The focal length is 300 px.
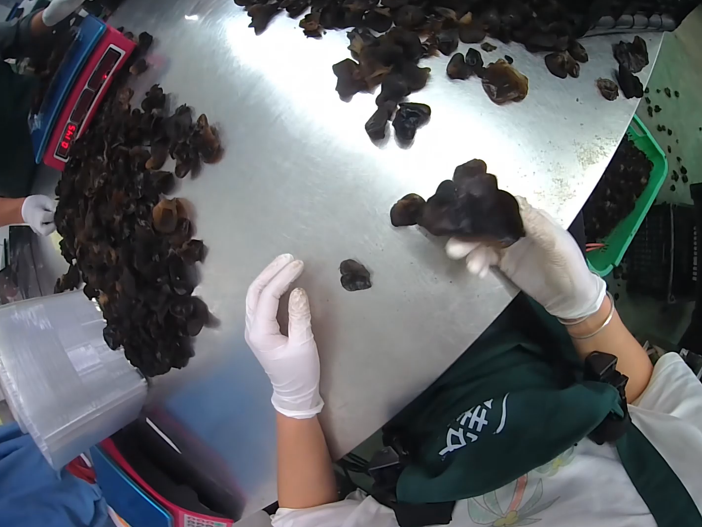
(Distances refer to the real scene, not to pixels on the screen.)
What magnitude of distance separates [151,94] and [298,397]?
0.46 metres

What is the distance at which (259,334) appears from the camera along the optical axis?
25.5cm

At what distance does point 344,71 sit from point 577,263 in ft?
0.93

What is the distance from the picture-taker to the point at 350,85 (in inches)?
10.97

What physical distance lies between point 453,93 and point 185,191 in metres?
0.35

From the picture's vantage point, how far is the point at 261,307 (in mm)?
257

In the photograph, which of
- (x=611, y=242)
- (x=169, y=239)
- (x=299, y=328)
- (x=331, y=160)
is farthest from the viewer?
(x=611, y=242)

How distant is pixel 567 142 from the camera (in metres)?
0.24

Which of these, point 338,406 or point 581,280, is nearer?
point 581,280

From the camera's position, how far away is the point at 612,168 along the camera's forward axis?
0.70 meters

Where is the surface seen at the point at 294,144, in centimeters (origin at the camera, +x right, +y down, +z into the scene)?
(-6.2, -12.9, 30.6)

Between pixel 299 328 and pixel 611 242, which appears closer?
pixel 299 328

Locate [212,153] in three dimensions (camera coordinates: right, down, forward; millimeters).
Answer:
(-168, -133, 323)

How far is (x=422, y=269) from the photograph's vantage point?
288 millimetres

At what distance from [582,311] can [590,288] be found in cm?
2.2

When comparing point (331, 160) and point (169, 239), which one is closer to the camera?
point (331, 160)

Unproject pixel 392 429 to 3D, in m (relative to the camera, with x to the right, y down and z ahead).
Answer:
(0.067, 0.273, 0.442)

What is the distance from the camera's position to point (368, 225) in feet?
0.97

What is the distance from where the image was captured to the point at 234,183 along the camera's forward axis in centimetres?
32.8

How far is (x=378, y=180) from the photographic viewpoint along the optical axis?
0.954 feet

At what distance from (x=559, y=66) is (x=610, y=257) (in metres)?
0.80

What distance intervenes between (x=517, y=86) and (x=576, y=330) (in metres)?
0.24

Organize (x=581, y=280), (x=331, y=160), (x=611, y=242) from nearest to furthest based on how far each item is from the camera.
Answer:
(x=581, y=280)
(x=331, y=160)
(x=611, y=242)
